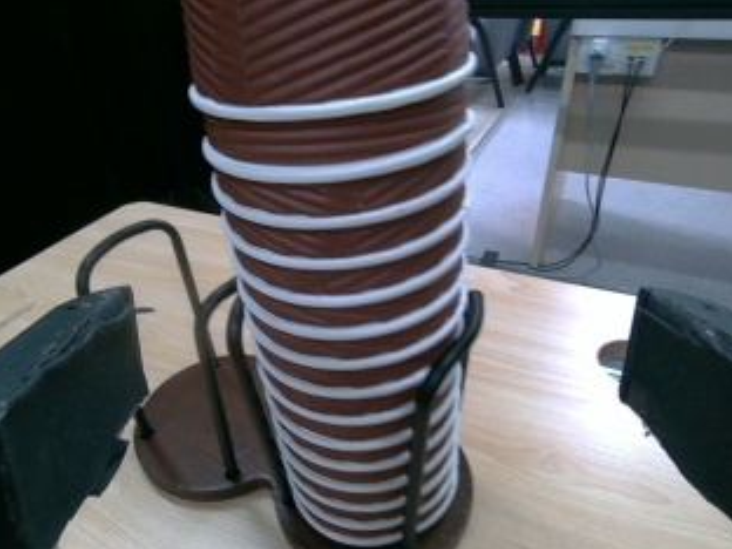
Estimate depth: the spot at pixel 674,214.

That's 1885 millimetres.

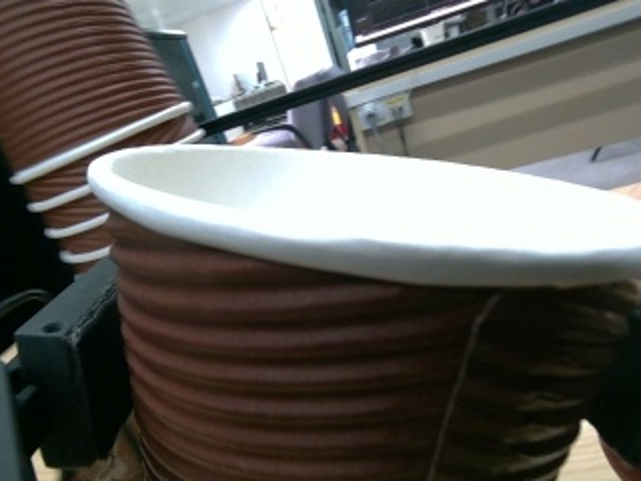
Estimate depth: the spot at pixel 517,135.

That's 1429 millimetres.

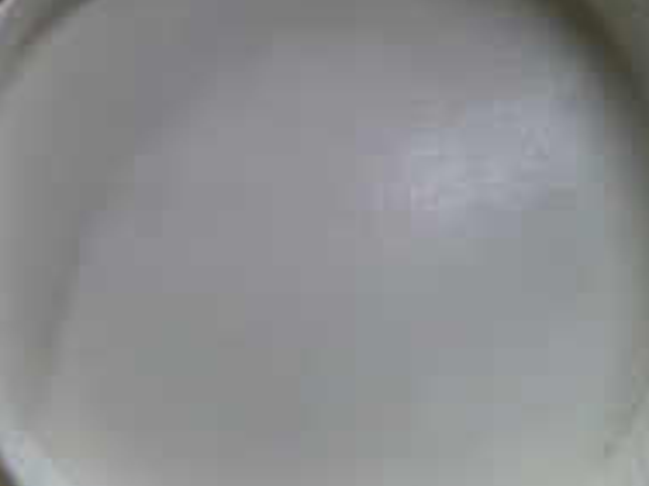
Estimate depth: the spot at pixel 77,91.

That's 82 millimetres.

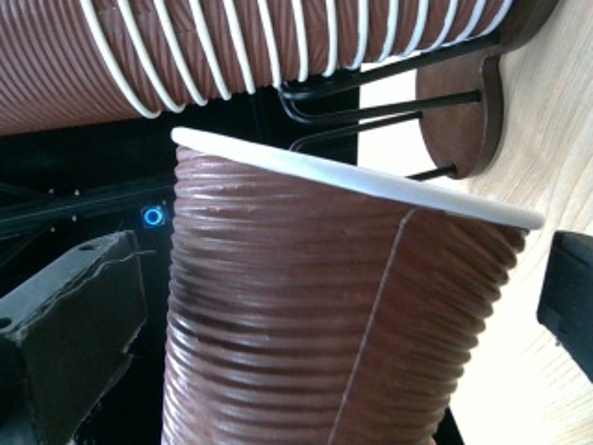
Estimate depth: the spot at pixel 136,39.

That's 168 millimetres.

